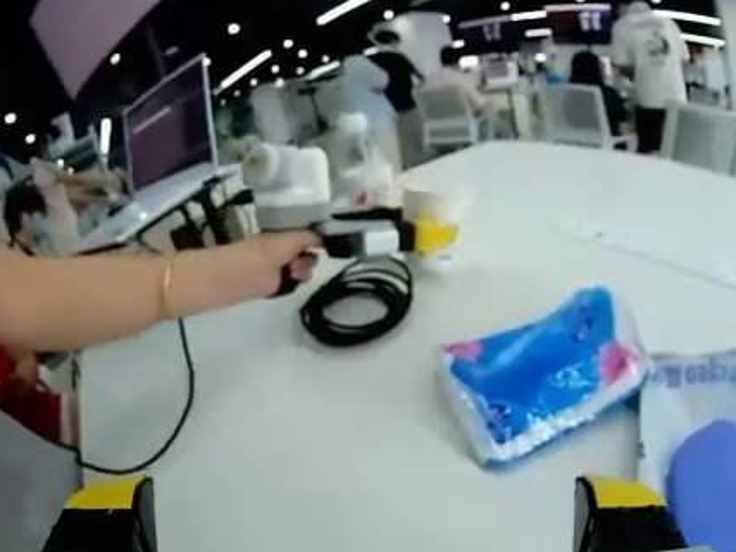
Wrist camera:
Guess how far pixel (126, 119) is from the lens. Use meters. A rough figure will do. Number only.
0.70
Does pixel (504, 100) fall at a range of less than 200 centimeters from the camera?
No
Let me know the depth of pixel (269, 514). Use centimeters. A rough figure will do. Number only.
18
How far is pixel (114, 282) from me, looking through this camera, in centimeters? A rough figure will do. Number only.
24
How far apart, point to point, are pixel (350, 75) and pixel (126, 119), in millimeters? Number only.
2411
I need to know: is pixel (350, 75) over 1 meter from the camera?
Yes
